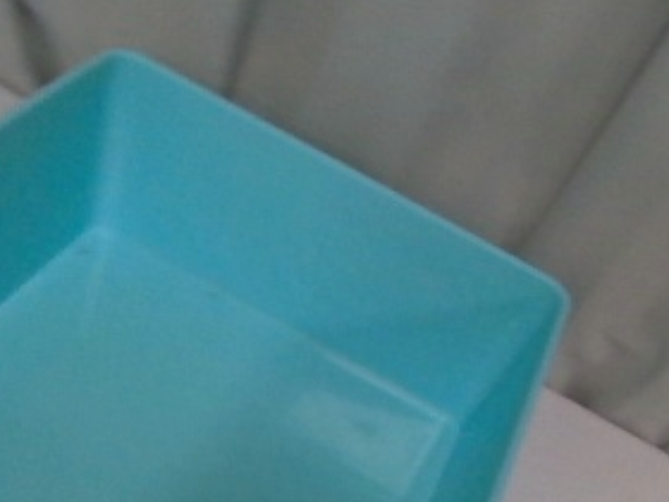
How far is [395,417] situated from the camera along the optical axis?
0.487m

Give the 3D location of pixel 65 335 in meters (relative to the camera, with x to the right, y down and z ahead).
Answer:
(-0.128, 0.041, 0.461)

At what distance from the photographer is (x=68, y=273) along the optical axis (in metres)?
0.489

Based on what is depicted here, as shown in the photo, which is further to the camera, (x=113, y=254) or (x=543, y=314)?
(x=113, y=254)

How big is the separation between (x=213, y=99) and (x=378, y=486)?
19.5 centimetres

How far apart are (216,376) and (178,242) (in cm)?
7.3

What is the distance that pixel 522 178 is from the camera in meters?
0.454

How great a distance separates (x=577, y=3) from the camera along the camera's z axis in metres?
0.400

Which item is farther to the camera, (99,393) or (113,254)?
(113,254)

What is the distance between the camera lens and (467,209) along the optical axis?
0.475 metres

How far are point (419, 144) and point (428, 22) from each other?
0.060 meters

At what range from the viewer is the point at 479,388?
46.6 cm

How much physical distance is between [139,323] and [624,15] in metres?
0.267

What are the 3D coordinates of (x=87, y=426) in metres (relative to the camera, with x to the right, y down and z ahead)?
(-0.110, 0.078, 0.424)

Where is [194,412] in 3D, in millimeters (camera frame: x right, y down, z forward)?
(-66, 77, 450)

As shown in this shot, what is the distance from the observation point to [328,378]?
492mm

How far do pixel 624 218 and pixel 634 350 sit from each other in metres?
0.082

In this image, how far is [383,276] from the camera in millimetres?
455

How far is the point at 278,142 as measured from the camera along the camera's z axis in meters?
0.444

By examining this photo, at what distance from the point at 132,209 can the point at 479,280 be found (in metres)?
0.181
